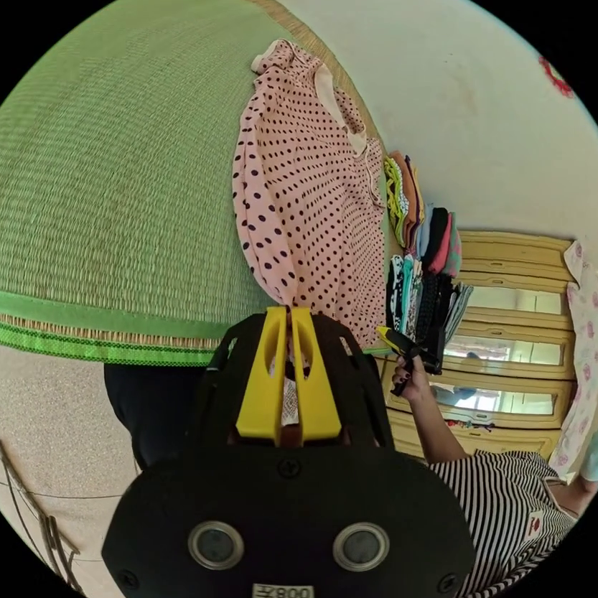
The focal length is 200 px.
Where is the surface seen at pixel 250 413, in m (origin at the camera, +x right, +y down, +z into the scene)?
(-0.017, 0.040, 0.062)

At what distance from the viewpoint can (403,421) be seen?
133.2 cm

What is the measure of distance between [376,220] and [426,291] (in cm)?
70.0

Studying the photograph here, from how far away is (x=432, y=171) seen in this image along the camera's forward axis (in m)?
0.928

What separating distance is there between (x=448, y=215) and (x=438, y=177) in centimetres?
23.9

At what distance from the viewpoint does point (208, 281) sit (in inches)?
6.07

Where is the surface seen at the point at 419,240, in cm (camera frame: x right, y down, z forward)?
(74.8, -37.1, 111.6)

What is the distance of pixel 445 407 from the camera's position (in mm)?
1211

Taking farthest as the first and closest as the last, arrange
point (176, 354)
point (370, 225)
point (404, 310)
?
1. point (404, 310)
2. point (370, 225)
3. point (176, 354)

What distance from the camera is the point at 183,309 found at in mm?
135

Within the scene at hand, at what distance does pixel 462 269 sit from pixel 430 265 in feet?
1.718

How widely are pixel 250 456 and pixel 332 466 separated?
0.078 feet

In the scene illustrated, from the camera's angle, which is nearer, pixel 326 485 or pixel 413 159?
pixel 326 485

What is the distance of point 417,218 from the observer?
0.782 meters

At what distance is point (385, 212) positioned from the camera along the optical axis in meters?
0.772

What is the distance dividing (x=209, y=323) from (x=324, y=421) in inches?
4.87

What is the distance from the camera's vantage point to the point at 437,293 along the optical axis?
1.028m

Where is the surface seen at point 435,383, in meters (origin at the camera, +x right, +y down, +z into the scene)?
(1.105, 0.648, 1.320)

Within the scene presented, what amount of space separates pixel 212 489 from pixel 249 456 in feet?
0.049

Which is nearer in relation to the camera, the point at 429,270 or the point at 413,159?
the point at 413,159

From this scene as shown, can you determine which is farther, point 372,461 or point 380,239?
point 380,239

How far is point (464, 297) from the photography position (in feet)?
3.071

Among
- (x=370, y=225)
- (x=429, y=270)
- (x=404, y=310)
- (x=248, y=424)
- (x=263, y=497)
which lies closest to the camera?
(x=263, y=497)
